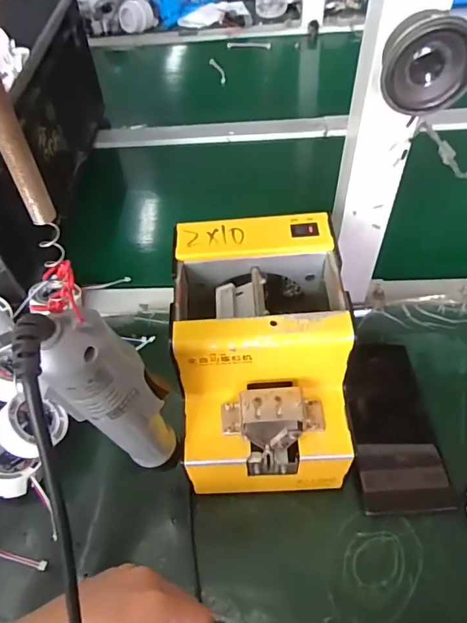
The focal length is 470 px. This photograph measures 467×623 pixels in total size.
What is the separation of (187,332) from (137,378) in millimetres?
82

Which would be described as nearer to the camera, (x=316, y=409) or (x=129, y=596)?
(x=129, y=596)

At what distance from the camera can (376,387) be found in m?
0.444

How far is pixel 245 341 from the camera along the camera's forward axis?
31.0 cm

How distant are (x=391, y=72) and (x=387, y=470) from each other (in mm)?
295

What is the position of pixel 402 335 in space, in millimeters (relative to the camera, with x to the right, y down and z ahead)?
(172, 25, 480)

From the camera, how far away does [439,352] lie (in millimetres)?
464

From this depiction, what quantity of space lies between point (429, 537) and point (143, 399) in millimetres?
265

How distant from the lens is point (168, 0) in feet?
3.338

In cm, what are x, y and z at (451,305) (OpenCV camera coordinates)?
(22.0, -0.5, 48.2)

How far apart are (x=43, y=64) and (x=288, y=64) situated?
0.694 metres

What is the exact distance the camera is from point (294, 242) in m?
0.366

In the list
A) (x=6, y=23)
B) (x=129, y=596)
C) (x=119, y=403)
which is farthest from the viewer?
(x=6, y=23)

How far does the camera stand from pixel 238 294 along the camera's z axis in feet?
1.216

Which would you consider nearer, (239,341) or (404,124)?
(239,341)

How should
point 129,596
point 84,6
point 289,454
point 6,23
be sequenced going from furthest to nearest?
point 84,6 > point 6,23 > point 289,454 > point 129,596

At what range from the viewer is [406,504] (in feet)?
1.226

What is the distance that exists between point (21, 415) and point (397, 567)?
32.5 cm

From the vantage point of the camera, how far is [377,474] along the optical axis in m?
0.388

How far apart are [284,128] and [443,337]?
1.418 feet

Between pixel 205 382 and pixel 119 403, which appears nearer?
pixel 119 403

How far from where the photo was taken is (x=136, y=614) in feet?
0.861

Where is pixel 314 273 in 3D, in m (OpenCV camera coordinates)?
(0.065, -0.030, 0.380)
